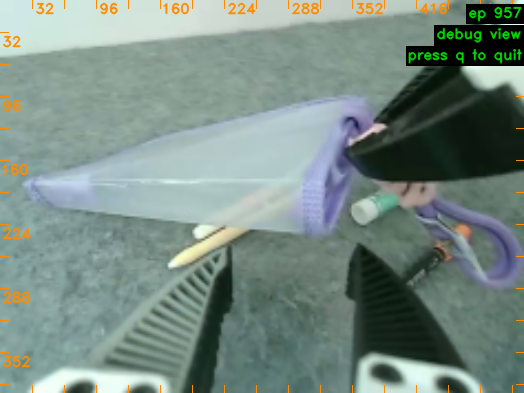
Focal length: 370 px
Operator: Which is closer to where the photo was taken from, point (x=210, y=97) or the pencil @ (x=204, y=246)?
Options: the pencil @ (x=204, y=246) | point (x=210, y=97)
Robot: the pencil @ (x=204, y=246)
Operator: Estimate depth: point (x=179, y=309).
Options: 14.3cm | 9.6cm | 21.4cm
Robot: 9.6cm
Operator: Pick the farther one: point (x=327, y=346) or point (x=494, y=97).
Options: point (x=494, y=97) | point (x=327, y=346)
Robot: point (x=327, y=346)
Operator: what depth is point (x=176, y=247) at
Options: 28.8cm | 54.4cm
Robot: 28.8cm
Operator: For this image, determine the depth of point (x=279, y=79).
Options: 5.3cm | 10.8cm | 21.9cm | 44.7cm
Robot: 44.7cm
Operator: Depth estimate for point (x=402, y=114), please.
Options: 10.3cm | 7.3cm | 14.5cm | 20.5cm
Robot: 14.5cm
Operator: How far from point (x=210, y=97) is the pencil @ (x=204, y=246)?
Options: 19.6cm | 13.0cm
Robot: 19.6cm
